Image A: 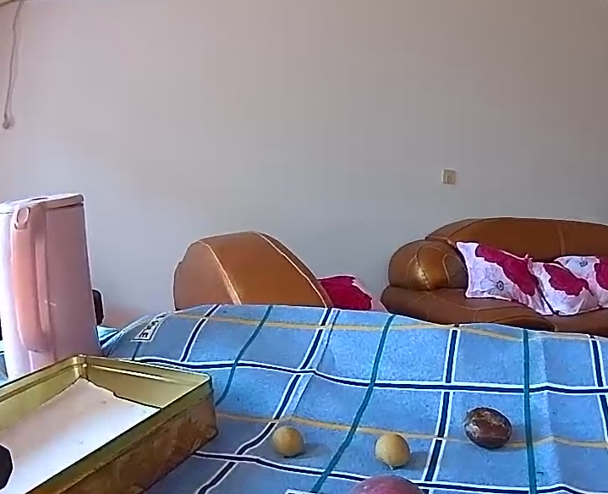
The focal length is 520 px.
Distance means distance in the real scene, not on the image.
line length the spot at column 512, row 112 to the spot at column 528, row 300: 144 cm.
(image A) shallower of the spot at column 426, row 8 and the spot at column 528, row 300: The spot at column 528, row 300.
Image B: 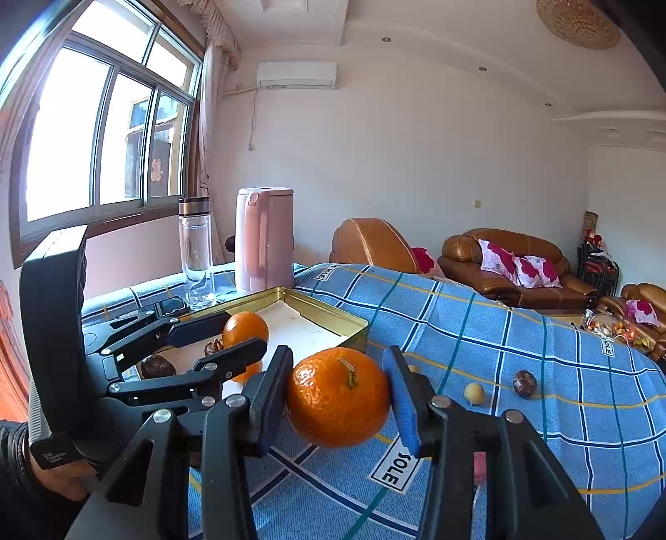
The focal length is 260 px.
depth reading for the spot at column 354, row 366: 10 cm.
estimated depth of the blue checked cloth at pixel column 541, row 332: 33 cm.
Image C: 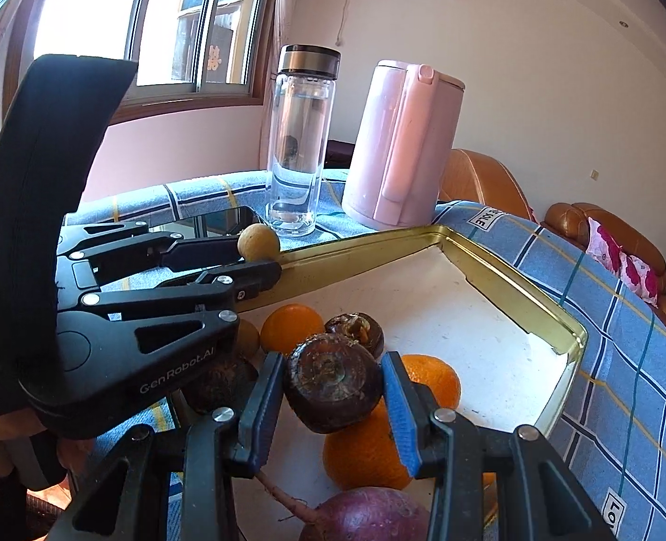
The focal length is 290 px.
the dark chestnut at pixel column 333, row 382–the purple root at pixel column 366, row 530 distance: 6 cm.
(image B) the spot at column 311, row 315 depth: 42 cm.
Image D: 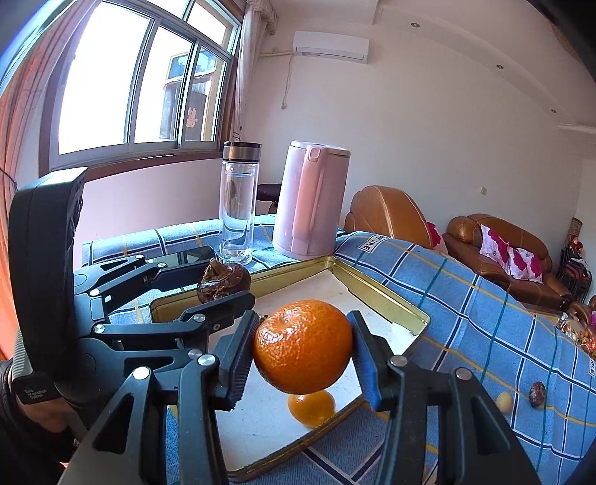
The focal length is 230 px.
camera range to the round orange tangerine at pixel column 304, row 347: 8 cm.
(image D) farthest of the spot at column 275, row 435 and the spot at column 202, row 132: The spot at column 202, row 132.
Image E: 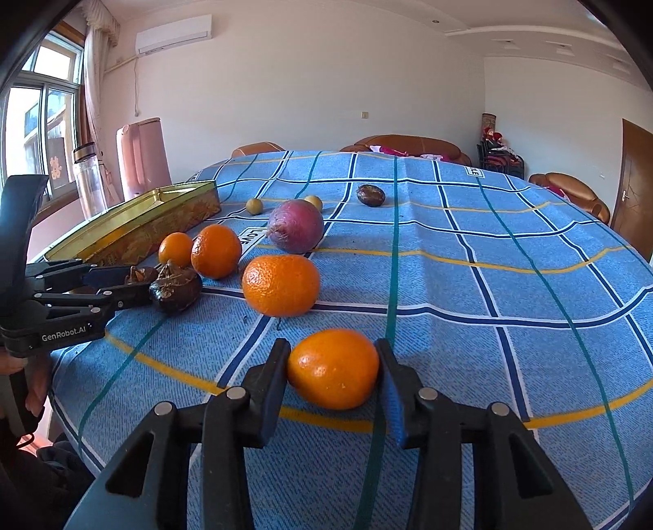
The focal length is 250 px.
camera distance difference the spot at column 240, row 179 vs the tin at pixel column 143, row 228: 22 cm.
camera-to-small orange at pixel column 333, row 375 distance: 9 cm.
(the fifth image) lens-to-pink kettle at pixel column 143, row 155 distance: 40 cm.
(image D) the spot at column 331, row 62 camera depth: 179 cm.
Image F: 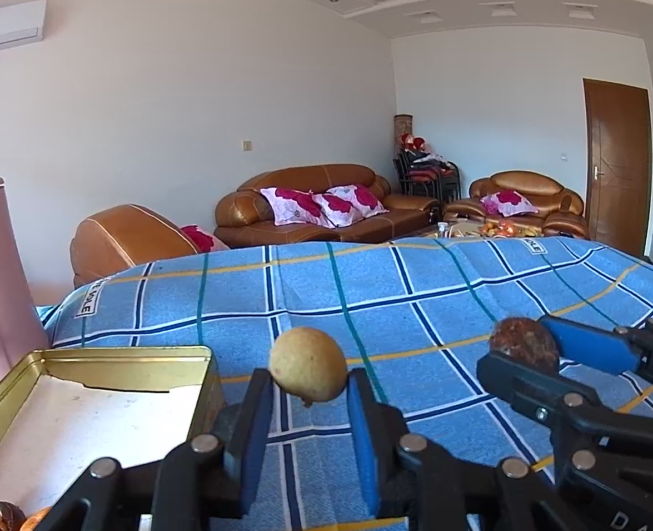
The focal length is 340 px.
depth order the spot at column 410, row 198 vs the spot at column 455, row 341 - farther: The spot at column 410, row 198.
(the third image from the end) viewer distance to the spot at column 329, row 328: 9 cm.
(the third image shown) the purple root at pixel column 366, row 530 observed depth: 6 cm.
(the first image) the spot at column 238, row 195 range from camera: 276 cm.
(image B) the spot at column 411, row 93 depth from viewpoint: 208 cm.
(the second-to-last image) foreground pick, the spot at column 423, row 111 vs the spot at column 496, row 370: The spot at column 496, row 370.
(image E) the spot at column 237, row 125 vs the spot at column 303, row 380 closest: The spot at column 303, row 380.
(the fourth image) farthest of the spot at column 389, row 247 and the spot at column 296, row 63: The spot at column 296, row 63.
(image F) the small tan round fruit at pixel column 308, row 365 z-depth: 11 cm.
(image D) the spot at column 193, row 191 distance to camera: 163 cm.
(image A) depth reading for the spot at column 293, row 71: 278 cm.
